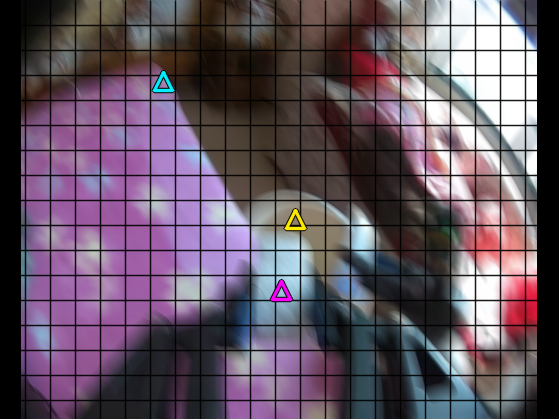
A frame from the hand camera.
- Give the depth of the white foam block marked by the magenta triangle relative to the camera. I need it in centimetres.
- approx. 9.9 centimetres
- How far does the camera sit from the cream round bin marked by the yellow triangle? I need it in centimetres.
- approx. 43.3 centimetres
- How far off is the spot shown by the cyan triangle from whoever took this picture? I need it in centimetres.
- approx. 34.6 centimetres
